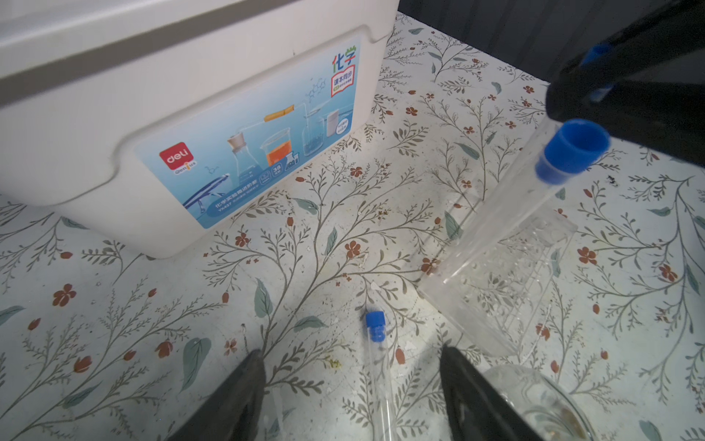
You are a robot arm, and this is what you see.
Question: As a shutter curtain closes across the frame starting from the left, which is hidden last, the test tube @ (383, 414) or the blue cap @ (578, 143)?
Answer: the blue cap

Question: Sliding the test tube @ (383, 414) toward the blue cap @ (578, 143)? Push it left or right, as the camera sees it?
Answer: right

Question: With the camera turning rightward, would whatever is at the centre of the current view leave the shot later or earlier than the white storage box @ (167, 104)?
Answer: later

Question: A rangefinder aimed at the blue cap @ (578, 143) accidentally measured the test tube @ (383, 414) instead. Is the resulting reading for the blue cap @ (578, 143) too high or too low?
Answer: too high

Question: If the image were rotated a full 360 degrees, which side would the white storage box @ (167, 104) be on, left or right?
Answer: left

